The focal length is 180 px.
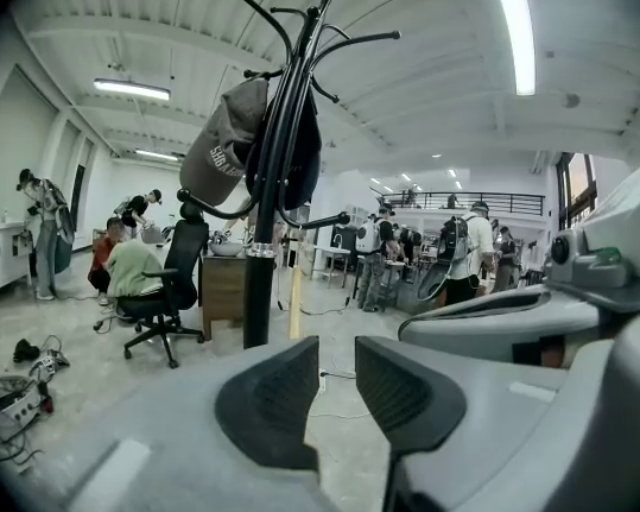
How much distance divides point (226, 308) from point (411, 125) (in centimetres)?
337.2

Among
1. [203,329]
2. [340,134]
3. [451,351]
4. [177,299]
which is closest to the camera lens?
[451,351]

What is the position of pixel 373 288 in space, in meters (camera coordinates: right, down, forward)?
(0.811, 0.496, 2.639)

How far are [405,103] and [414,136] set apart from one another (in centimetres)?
76.9

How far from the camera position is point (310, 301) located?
279.4 centimetres

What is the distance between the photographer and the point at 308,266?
396.5 cm

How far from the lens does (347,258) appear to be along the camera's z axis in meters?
3.594

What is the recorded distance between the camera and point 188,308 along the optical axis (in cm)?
127.0

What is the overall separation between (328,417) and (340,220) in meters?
1.115

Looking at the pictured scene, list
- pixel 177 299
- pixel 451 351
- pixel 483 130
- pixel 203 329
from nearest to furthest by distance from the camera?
pixel 451 351 < pixel 177 299 < pixel 203 329 < pixel 483 130

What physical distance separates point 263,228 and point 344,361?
1483mm

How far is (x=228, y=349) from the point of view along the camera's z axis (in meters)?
1.373

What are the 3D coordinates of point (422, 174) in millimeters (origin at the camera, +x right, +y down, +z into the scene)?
(2362, -1929, 3563)

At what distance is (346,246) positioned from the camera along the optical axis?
3.619 metres

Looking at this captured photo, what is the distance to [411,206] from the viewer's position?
4083 mm

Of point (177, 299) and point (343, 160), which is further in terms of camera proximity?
point (343, 160)

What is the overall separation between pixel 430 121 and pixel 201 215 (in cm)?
308.4

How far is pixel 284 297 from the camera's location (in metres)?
2.799

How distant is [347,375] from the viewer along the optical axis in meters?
1.210

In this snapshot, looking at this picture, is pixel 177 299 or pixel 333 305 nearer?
pixel 177 299

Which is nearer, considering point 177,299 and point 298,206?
point 298,206

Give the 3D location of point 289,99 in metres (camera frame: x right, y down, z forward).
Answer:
(-0.064, -0.293, 0.270)

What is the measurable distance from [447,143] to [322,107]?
212.3cm
